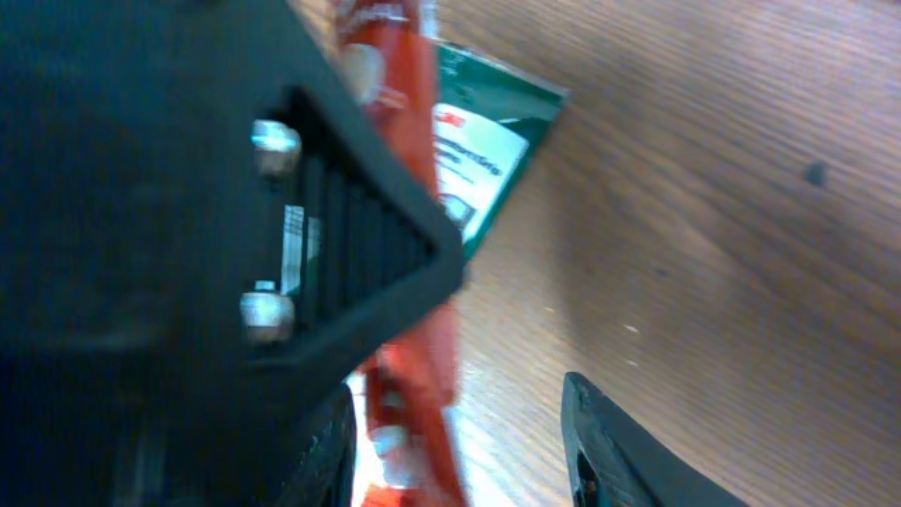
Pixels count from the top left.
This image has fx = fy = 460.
Keeping the gripper fixed, to line up with it the mint pouch at (499, 106) would have to be pushed in this view to the left.
the mint pouch at (499, 106) is the destination; in depth from the camera, the red plastic snack packet at (383, 27) goes farther
To avoid the red plastic snack packet at (383, 27), the gripper should sidestep right.
